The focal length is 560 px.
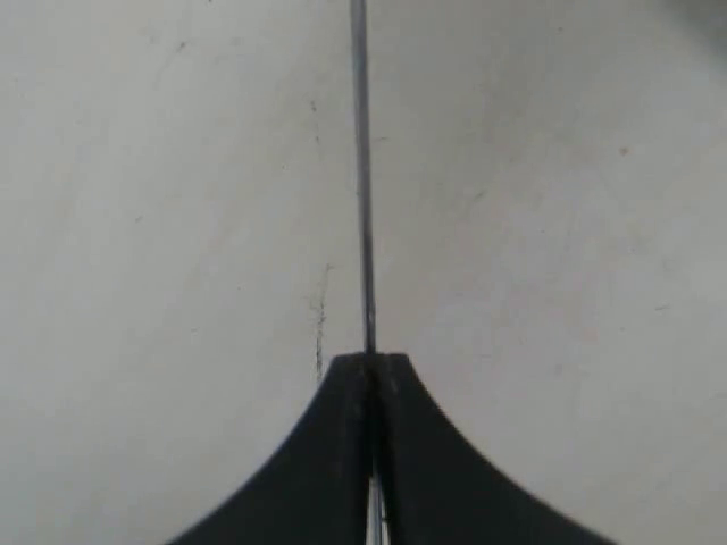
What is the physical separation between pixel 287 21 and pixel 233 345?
0.502ft

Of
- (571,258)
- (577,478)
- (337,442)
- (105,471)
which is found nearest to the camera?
(337,442)

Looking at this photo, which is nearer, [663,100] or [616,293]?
[663,100]

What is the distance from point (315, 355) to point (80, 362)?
0.445 ft

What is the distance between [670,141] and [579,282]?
2.42 inches

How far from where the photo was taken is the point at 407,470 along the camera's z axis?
7.4 centimetres

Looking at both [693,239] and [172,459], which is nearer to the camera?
[693,239]

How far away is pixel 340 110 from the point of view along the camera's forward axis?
0.740 feet

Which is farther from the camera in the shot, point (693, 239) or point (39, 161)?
point (39, 161)

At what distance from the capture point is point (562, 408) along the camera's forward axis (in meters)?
0.246

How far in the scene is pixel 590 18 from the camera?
0.638ft

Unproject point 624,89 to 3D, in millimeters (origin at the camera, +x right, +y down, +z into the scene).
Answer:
(93, -56, 199)

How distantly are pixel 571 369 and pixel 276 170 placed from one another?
0.499ft

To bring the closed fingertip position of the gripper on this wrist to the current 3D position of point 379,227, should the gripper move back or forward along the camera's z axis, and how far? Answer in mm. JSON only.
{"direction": "forward", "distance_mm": 119}

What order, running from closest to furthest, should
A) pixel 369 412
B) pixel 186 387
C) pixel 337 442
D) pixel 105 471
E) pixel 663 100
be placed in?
pixel 337 442 < pixel 369 412 < pixel 663 100 < pixel 186 387 < pixel 105 471

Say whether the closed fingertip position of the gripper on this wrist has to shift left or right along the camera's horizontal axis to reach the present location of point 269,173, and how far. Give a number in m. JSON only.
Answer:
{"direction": "left", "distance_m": 0.041}

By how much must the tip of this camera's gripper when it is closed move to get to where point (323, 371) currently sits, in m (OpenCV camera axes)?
(-0.020, 0.028, 0.151)

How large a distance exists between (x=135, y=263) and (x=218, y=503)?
0.476 feet

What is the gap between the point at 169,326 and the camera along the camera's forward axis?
28.3 cm

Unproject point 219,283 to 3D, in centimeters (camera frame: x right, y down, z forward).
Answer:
(-6.8, 1.7, 26.7)

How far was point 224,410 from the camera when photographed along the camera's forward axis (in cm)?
29.3

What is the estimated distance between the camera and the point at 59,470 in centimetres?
33.9

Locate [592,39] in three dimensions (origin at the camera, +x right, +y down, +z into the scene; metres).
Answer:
(0.080, -0.072, 0.196)

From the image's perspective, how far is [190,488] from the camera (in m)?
0.318

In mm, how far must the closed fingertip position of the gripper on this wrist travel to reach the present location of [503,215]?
126

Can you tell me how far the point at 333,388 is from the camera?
0.099m

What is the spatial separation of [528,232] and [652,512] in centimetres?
14.3
